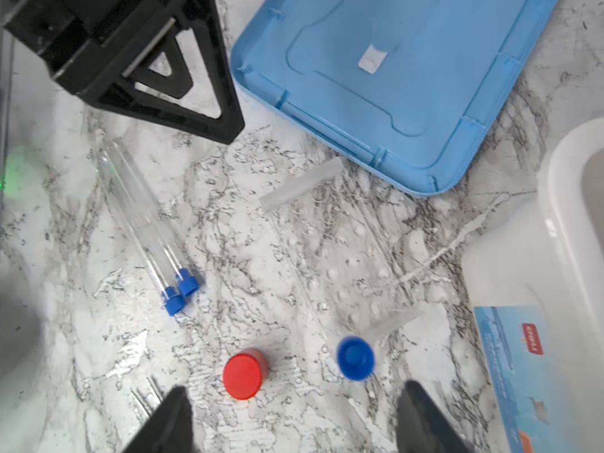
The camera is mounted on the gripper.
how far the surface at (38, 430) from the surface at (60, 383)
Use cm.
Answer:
roughly 3 centimeters
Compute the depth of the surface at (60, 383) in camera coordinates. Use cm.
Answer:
roughly 31 centimeters
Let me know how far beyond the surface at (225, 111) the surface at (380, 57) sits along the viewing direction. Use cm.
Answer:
roughly 17 centimeters
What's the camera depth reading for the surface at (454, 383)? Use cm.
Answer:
roughly 31 centimeters
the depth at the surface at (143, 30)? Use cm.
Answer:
roughly 13 centimeters
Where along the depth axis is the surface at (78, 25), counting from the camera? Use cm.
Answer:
roughly 13 centimeters
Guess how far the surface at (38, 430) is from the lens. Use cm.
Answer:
roughly 30 centimeters
